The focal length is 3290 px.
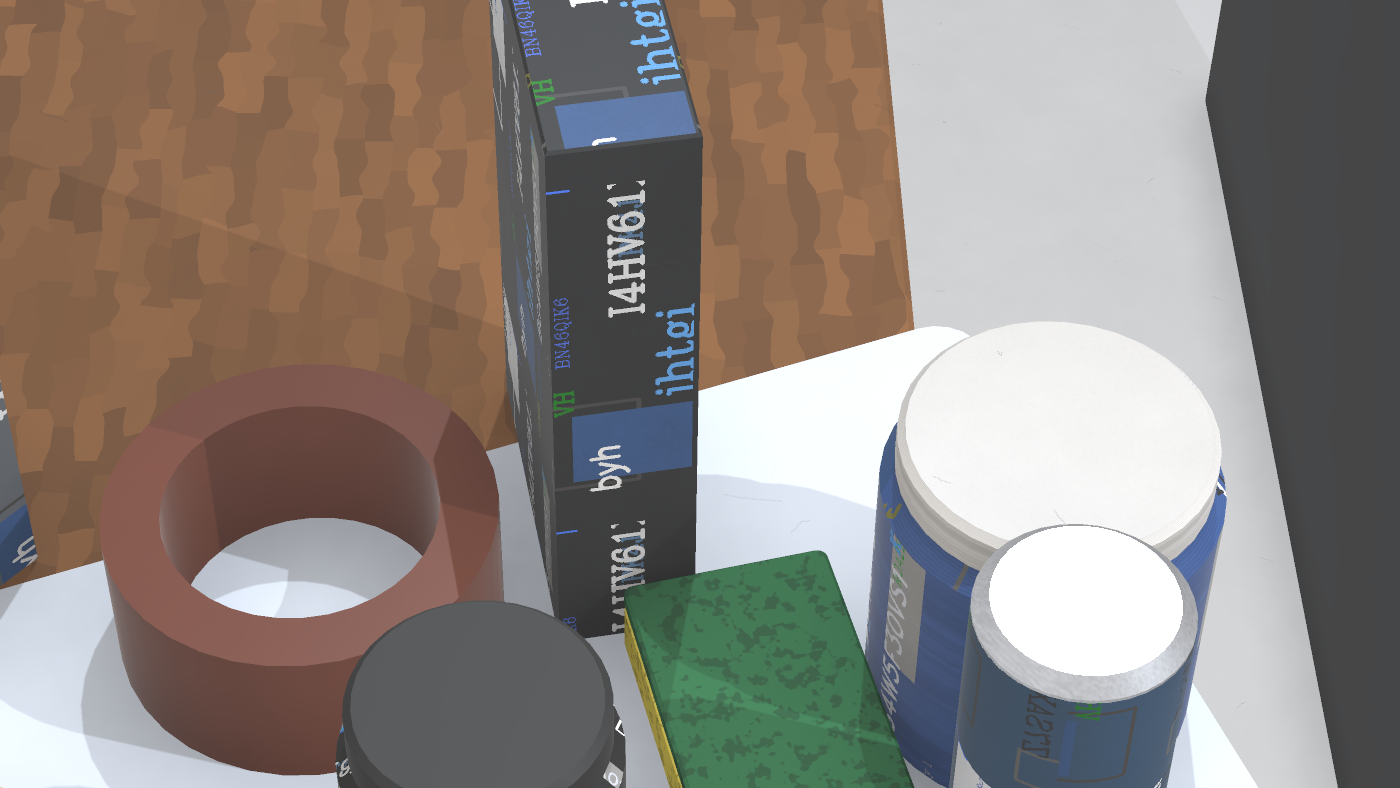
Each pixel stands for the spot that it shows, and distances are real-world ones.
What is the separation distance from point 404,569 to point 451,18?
24.0 centimetres

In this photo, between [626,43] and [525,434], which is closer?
[626,43]

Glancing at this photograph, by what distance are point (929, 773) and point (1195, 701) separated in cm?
8.2

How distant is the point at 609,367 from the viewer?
0.844m

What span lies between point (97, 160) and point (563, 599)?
0.823 feet

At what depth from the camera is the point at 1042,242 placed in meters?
2.306

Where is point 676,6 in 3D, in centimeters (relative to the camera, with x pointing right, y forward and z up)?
(-0.8, 111.0, 13.1)

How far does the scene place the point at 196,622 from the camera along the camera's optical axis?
2.841ft

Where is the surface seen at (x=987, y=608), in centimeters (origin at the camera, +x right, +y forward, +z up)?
(6.7, 76.3, -5.0)

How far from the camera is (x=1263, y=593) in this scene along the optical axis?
209.3cm

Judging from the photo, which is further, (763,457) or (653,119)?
(763,457)

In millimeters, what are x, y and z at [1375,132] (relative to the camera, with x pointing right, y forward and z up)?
(385, 1874, 149)

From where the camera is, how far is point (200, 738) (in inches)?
35.07

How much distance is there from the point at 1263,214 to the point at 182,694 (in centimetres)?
143.0

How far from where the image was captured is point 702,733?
0.873 meters

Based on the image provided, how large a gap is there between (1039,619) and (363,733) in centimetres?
15.8

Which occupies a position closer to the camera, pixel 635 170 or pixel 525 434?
pixel 635 170

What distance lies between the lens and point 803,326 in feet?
3.311

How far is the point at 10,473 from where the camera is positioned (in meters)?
0.911

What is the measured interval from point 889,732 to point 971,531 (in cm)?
8.3

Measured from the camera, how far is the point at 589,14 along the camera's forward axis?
32.28 inches
